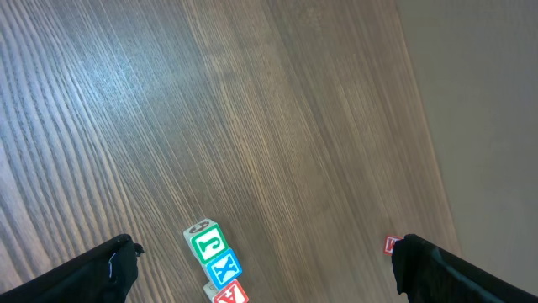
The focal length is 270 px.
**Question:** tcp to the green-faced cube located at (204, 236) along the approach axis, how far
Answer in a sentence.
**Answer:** I'd say 12.5 centimeters.

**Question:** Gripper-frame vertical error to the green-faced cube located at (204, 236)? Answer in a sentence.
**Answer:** It's 11.2 centimeters down.

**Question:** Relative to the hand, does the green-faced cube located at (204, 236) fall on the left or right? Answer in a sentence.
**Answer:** That's left.

